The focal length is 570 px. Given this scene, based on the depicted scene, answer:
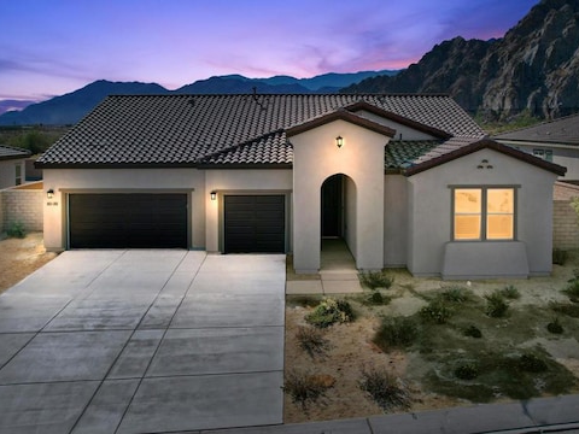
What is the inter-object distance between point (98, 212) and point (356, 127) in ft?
30.4

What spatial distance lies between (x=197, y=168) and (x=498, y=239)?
941 centimetres

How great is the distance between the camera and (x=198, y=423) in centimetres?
798

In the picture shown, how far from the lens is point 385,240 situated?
16.6 m

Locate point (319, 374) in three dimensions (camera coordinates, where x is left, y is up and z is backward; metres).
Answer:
(-0.50, -2.64, -9.59)

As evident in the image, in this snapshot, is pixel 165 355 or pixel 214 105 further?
pixel 214 105

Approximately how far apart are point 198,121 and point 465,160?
11.2 meters

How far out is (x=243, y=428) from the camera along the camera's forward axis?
7880mm

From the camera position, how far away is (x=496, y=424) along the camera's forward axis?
308 inches

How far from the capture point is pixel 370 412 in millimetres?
8275

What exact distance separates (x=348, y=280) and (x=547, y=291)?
5.08m

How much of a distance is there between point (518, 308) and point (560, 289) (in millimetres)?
2137

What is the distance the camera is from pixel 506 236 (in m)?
15.7

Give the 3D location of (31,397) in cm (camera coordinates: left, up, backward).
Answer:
(390, -274, -880)

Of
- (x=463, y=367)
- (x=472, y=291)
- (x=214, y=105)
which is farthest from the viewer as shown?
(x=214, y=105)

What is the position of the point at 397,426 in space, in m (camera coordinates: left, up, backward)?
(-1.49, -2.89, -7.87)

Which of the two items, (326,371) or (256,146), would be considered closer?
(326,371)

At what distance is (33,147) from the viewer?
168ft

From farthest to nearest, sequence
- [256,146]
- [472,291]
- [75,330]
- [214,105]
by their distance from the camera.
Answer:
[214,105] → [256,146] → [472,291] → [75,330]

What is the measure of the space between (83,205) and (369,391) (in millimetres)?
13734

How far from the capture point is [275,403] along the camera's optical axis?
337 inches

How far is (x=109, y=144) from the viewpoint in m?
20.4

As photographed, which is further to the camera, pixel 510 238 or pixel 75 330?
pixel 510 238
